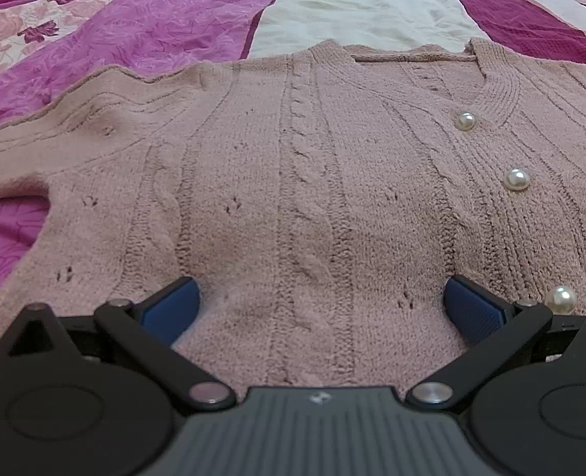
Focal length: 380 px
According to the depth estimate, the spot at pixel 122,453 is 5 centimetres from the camera.
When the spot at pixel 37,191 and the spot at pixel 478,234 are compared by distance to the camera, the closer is the spot at pixel 478,234.
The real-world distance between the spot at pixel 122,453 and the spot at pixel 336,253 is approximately 11 centimetres.
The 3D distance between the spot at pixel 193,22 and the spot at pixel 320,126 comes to 37 centimetres.
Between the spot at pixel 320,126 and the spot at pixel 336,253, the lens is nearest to the spot at pixel 336,253.
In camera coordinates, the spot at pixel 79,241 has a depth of 15 centimetres.
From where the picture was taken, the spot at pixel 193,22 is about 46 centimetres away.
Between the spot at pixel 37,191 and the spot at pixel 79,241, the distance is 6 centimetres.
